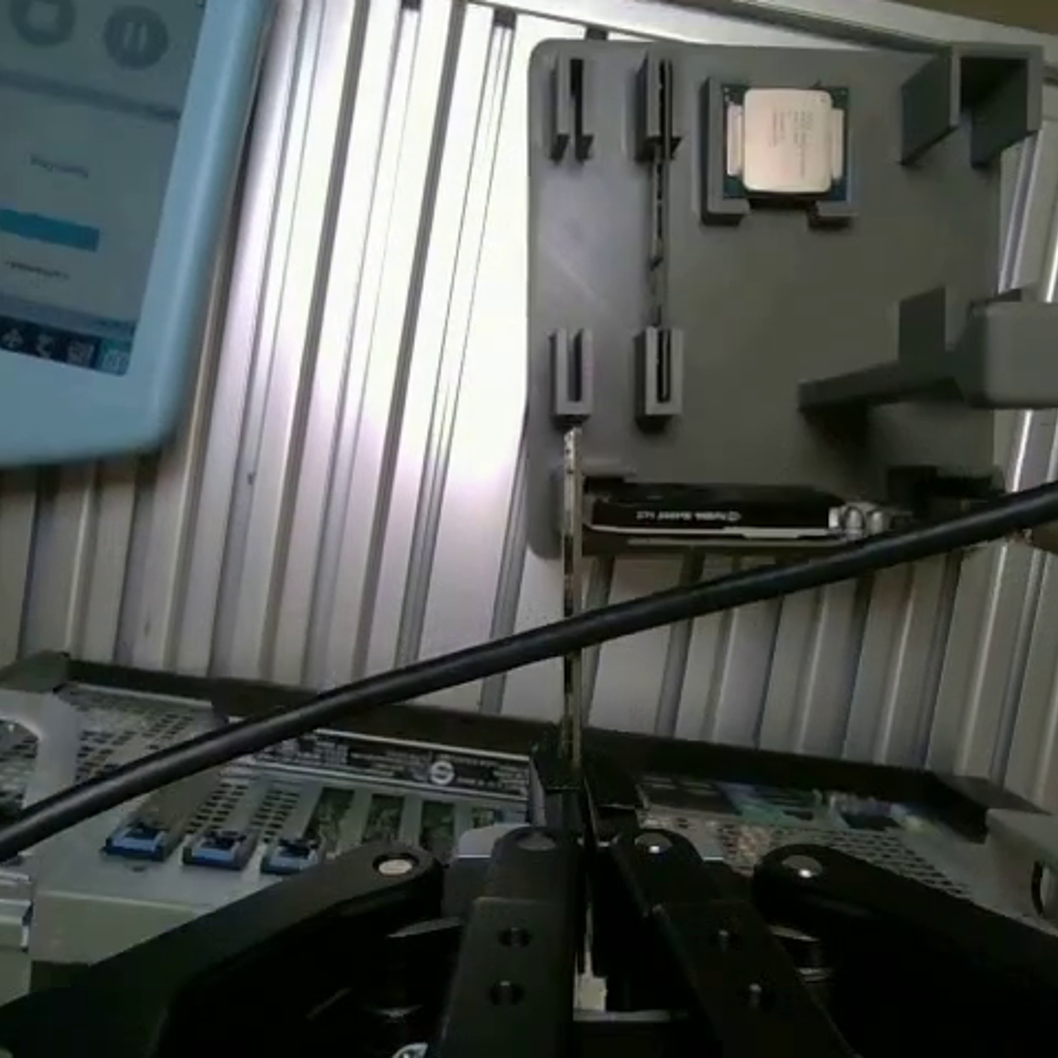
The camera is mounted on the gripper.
the square silver processor chip real width = 49 millimeters
distance camera to the tablet = 321 millimeters
the square silver processor chip observed depth = 355 millimeters
straight-line distance the tablet located at (23,166) to the square silver processor chip located at (783,131) = 298 millimeters
